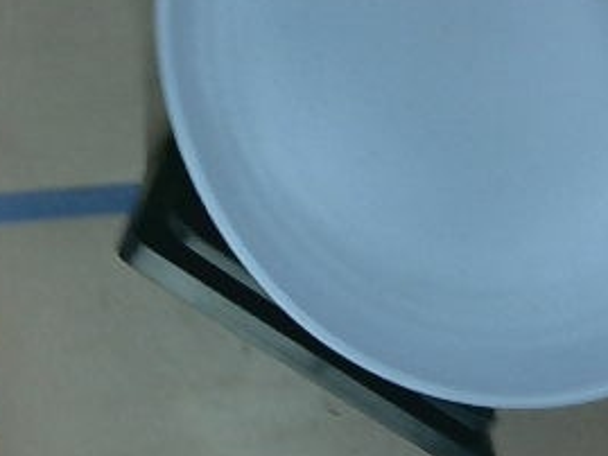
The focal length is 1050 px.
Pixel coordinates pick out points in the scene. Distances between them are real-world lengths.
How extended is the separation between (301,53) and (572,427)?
0.176 meters

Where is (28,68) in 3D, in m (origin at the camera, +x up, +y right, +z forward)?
(0.049, -0.085, 0.327)

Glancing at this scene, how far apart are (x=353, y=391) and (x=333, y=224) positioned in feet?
0.161

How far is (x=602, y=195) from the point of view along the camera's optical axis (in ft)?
1.050

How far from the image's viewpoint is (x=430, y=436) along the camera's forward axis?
295 mm

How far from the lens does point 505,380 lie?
0.295m

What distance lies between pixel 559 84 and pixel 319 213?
8.5 cm

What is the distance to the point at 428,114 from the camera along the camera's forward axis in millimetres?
315

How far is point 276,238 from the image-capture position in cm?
29.5

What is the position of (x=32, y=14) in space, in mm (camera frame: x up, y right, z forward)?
(65, -83, 321)

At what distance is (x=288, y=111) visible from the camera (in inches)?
12.00

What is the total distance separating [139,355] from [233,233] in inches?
4.18

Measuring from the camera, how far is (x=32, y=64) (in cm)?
32.6

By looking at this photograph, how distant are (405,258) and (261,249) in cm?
5.4

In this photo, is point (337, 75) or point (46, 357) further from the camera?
point (46, 357)

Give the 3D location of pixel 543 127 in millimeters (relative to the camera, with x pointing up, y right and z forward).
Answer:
(31, 74, 320)

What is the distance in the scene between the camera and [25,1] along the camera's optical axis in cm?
32.0

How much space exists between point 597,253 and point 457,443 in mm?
74

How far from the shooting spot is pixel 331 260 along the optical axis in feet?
1.009
